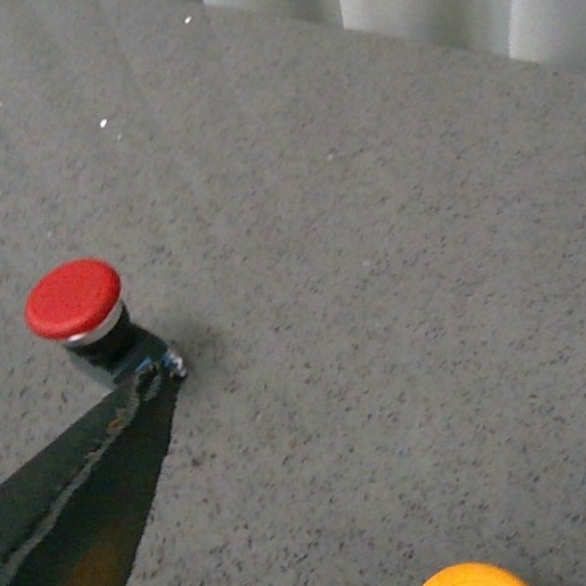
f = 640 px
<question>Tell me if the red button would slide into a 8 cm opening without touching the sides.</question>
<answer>yes</answer>
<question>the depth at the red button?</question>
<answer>24.6 cm</answer>
